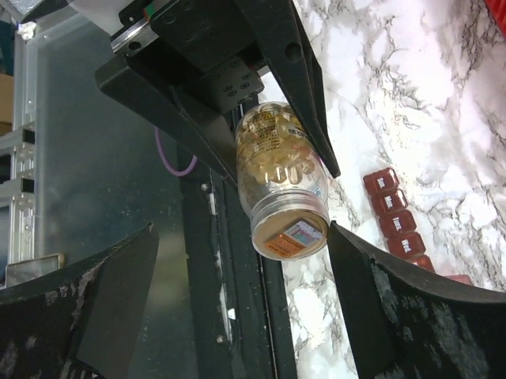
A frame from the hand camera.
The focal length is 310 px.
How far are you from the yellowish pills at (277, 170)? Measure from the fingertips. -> 36 mm
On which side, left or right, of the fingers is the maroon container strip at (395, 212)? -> right
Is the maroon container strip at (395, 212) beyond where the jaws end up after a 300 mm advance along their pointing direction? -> no
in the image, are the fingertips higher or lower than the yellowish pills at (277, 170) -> lower
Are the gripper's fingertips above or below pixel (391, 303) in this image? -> above
